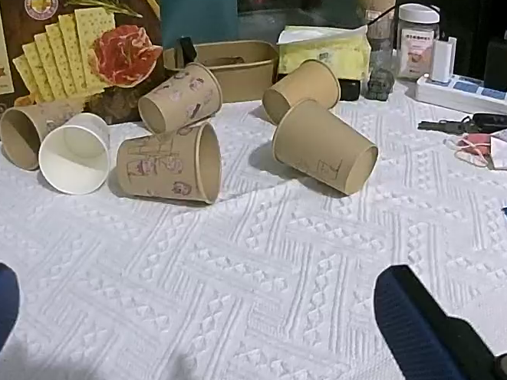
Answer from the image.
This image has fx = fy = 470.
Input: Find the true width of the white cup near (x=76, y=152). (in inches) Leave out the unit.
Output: 2.9
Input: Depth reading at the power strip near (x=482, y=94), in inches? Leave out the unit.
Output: 21.5
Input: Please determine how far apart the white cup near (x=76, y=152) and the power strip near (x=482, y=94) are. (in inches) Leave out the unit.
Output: 20.4
